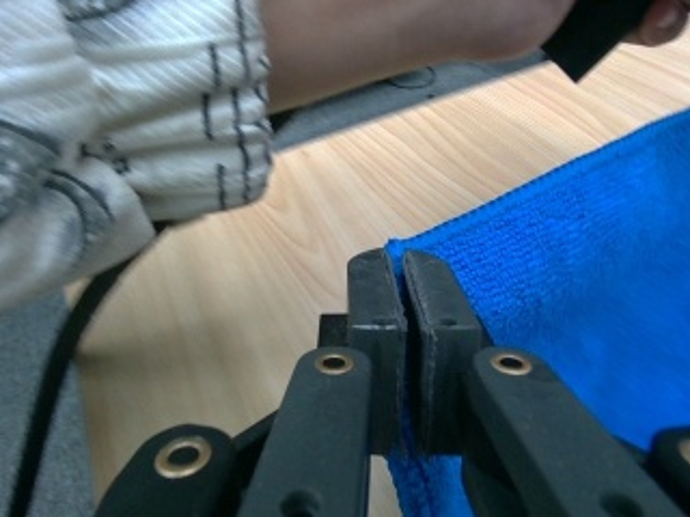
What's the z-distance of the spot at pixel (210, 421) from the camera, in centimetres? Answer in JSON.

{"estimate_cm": 19.9}

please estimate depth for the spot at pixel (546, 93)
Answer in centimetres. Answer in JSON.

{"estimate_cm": 36.4}

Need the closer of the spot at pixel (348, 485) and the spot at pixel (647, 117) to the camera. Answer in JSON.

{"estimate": "spot at pixel (348, 485)"}

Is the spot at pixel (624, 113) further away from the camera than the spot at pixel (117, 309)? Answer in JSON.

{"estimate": true}

